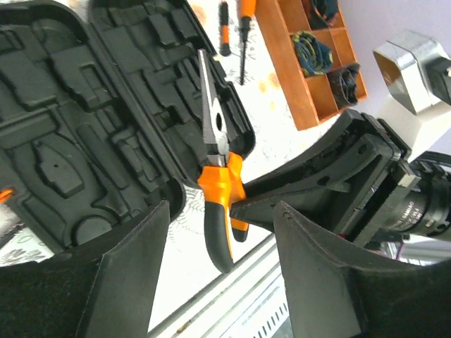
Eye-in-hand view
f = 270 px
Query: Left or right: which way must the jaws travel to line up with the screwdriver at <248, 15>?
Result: Right.
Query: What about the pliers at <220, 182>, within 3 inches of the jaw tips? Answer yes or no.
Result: Yes.
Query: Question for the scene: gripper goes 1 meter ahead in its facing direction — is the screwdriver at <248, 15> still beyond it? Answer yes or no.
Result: No.
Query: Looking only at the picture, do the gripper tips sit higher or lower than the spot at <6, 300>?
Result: Higher.
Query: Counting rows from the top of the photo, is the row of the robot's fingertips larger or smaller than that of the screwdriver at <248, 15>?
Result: Larger.
